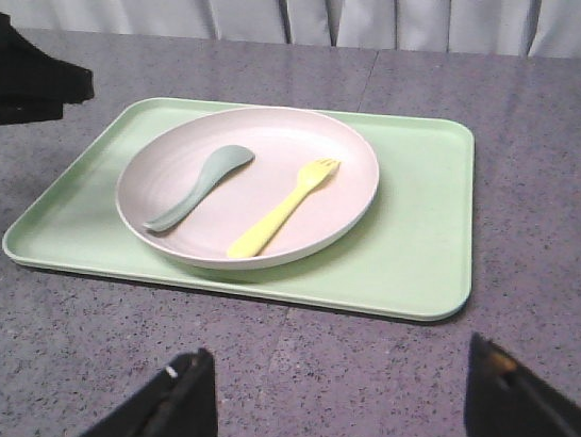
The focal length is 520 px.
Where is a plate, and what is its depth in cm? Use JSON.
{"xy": [286, 138], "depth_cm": 53.0}
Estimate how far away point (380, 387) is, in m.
0.337
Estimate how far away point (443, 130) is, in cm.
54.7
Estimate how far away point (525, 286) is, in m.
0.395
